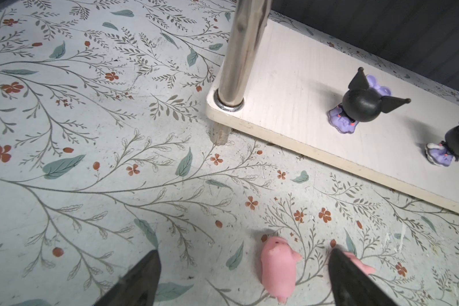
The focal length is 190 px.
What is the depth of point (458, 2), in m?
0.417
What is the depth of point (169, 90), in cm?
25.9
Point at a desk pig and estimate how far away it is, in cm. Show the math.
Location: (276, 270)
Endpoints: (261, 265), (296, 274)
Span in the image = sqrt((296 - 261)^2 + (274 - 265)^2) = 36 px
Physical span ≈ 3.2 cm
Distance from the camera = focal length * physical span / span in the image = 190 * 3.2 / 36 = 16.9 cm
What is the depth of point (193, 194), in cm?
20.3
